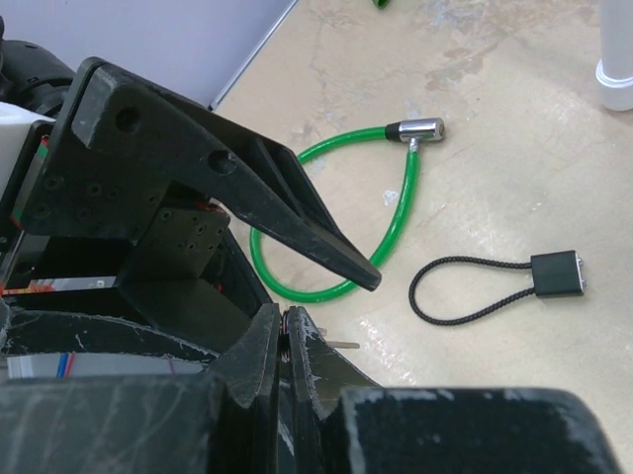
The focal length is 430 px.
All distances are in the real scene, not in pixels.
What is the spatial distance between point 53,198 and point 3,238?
0.087 feet

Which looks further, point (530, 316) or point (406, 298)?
point (406, 298)

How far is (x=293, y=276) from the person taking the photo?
1.623 ft

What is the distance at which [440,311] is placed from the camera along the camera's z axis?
39.3cm

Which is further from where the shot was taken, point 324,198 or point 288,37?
point 288,37

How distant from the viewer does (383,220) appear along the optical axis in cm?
44.9

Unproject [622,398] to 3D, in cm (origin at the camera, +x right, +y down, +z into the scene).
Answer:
(21.3, 11.3, 30.8)

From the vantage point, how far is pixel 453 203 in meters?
0.41

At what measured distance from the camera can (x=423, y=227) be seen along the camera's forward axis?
1.386 feet

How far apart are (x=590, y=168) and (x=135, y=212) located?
0.35 m

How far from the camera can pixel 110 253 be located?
0.17m

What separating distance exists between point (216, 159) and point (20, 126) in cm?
6.0

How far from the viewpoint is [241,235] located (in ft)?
1.83

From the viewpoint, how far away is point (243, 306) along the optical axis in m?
0.51

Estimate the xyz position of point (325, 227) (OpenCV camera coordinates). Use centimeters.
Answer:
(0.4, -0.4, 18.3)

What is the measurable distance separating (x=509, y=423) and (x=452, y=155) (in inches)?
16.55

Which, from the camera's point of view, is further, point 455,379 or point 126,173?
point 455,379
